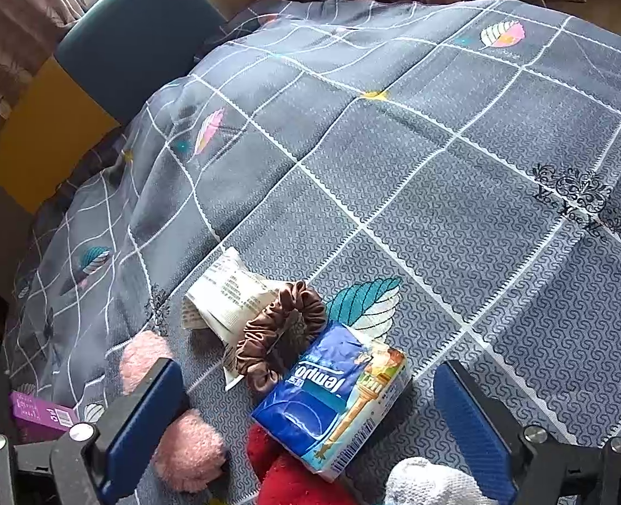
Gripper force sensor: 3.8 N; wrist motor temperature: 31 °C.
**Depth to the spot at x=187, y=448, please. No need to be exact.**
7 inches.

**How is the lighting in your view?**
Fairly bright, daylight-like lighting.

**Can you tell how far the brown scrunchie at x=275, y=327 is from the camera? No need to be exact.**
8 inches.

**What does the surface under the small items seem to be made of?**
It seems to be made of quilted fabric.

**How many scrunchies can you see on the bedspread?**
There is one scrunchie.

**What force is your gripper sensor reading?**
My gripper force sensor reads 3.8 N.

